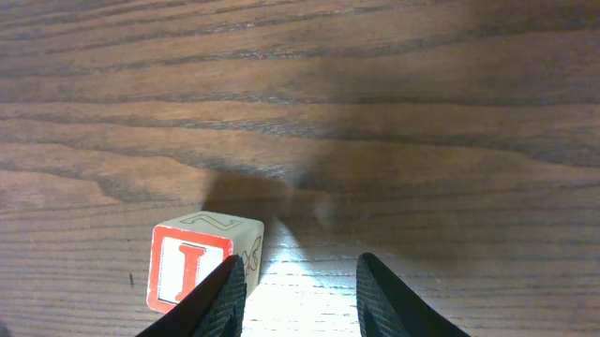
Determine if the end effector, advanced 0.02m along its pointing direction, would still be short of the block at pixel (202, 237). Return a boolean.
False
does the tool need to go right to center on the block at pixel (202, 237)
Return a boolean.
False
